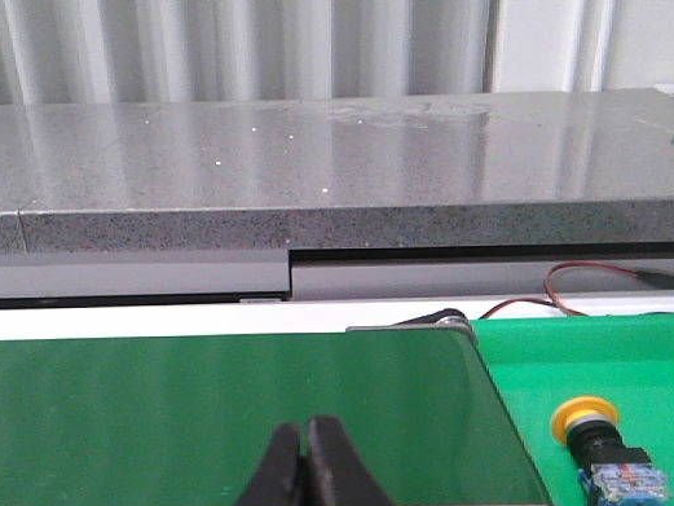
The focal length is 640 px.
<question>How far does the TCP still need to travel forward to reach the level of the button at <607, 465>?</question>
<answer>18.4 centimetres</answer>
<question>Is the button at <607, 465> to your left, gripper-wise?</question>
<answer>nope</answer>
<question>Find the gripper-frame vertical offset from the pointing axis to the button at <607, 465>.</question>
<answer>down by 12.8 centimetres</answer>
